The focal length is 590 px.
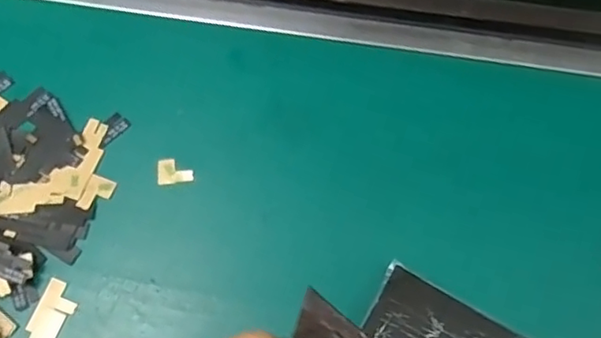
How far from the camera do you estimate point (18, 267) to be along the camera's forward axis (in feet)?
0.913

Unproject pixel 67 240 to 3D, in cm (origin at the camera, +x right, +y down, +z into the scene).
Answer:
(-11.5, 3.5, 28.9)

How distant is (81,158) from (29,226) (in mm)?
42

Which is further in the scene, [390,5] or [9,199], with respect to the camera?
[390,5]

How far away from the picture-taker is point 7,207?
0.956 feet

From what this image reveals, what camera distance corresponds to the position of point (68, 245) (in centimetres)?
28.8

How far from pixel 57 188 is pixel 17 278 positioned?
0.047 metres

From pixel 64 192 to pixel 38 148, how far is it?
0.029m

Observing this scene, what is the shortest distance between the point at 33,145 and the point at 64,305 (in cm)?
8.5

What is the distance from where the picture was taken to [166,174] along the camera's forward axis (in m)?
0.300

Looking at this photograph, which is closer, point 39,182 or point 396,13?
point 39,182

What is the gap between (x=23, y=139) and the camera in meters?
0.308

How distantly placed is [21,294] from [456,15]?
0.879 ft

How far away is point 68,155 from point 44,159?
0.48 inches

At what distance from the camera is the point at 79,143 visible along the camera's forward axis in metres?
0.305

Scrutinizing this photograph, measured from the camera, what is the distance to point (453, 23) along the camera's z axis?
0.326m

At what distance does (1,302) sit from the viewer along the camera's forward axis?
0.278 m

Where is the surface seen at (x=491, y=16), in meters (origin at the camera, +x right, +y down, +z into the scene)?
(0.107, -0.085, 0.328)

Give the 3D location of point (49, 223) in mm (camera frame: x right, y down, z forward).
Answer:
(-124, 27, 291)

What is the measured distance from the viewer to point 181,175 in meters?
0.298
